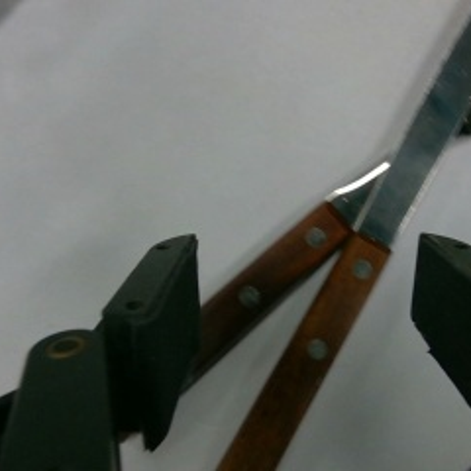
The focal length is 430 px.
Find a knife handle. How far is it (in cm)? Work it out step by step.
Pixel: (326, 328)
Opposite edges: (285, 349), (327, 373)
Span in pixels = √((327 - 285)² + (373 - 349)²) = 48 px
Physical span ≈ 1.6 cm
Depth = focal length · physical span / span in pixels = 430 · 1.6 / 48 = 14.3 cm
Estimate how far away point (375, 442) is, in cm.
13.9
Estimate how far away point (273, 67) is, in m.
0.140
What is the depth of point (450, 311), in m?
0.088
